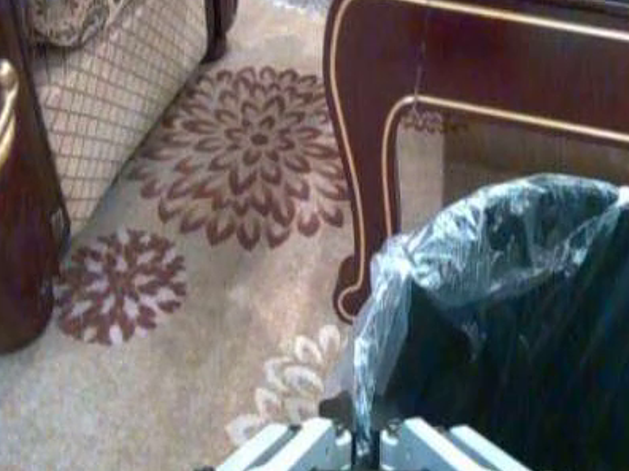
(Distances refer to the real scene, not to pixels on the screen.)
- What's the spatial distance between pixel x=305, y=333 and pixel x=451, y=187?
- 43.9 cm
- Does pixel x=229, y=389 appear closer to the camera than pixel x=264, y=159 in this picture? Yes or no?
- yes
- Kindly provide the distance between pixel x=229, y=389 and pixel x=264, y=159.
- 46.3 cm
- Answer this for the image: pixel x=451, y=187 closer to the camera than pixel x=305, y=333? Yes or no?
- no
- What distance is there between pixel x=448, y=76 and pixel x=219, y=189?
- 55.2 cm
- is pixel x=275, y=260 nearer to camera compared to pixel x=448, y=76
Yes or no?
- no
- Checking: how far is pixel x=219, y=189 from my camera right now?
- 103.1 cm
